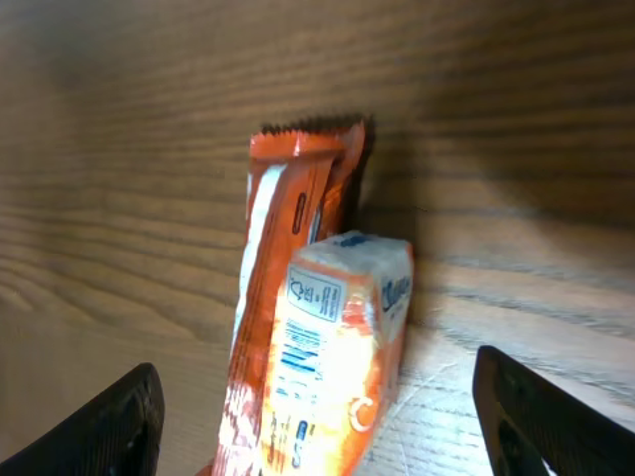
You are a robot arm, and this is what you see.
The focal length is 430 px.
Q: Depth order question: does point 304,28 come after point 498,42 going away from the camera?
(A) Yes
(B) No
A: A
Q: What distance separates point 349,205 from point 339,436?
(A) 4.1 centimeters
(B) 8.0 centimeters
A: B
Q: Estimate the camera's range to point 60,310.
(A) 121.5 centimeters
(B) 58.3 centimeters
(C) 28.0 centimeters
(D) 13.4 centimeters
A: C
